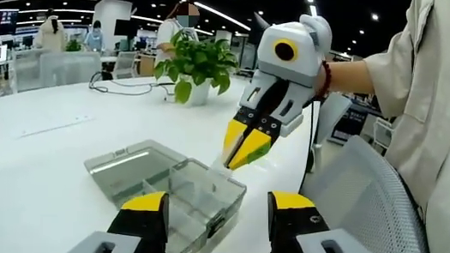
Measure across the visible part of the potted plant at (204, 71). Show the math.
True size ≈ 29.4 cm
Endpoints: (159, 62), (229, 76)
Size in pixels = sqrt((229 - 159)^2 + (76 - 62)^2) = 71 px
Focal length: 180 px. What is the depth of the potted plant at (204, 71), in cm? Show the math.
Distance from the camera = focal length * true size / size in pixels = 180 * 29.4 / 71 = 74.5 cm
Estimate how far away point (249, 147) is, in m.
0.17
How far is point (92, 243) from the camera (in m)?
0.04
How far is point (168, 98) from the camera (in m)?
0.82
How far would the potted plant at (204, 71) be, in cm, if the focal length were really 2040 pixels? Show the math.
Distance from the camera = focal length * true size / size in pixels = 2040 * 29.4 / 71 = 844.7 cm
